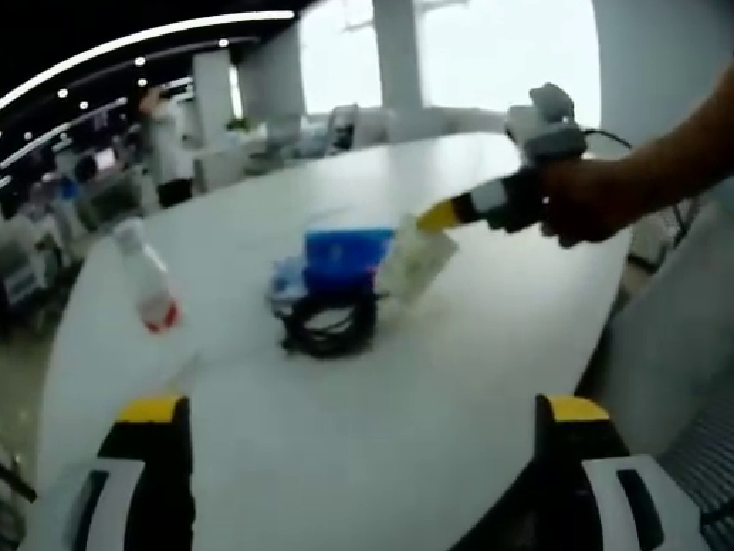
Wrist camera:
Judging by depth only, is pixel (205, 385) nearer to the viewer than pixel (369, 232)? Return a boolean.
True
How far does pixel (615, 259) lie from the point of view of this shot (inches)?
16.1
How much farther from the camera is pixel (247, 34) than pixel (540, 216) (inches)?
140.7
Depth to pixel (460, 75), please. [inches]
87.6
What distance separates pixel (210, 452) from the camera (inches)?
8.3
